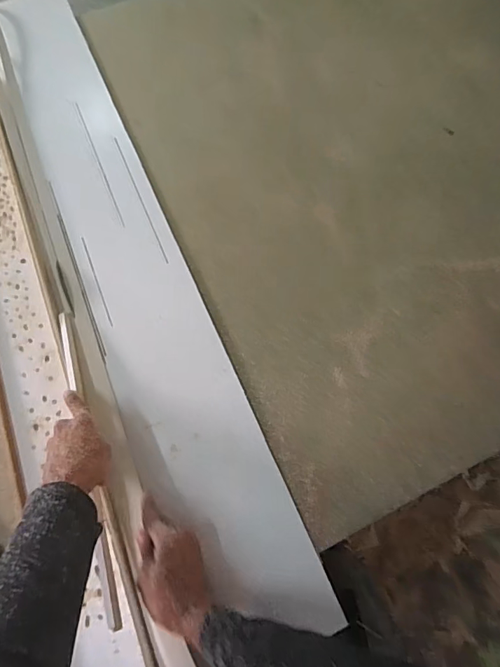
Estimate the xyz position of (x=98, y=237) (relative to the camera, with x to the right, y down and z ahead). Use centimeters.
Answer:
(-26.5, -17.1, 72.5)

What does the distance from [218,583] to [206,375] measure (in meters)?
0.26

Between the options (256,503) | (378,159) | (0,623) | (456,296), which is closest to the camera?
(0,623)

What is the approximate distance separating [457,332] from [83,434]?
548 millimetres

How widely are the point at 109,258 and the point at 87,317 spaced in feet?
0.36

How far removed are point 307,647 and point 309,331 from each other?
1.264 feet

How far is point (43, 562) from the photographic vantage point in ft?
1.25

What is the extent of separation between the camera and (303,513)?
571 millimetres

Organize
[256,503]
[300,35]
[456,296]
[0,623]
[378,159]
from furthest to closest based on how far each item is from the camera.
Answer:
1. [300,35]
2. [378,159]
3. [456,296]
4. [256,503]
5. [0,623]

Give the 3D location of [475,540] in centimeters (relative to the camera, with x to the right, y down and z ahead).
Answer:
(64.1, 57.9, 118.1)

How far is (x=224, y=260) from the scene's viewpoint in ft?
2.31

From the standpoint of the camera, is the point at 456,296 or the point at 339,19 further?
the point at 339,19

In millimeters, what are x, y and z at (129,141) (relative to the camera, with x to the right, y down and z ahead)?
(-235, -378, 786)

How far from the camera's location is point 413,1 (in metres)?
0.86

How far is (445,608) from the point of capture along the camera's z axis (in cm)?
115.2

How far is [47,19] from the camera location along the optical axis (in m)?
0.90

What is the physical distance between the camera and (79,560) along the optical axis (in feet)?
1.39

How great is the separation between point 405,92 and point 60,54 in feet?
2.42

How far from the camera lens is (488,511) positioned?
120.3cm

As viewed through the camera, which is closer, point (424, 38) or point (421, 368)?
point (421, 368)

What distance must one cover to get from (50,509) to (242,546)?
0.833ft

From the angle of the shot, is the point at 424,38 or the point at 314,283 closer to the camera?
the point at 314,283

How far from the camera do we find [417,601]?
3.767 ft
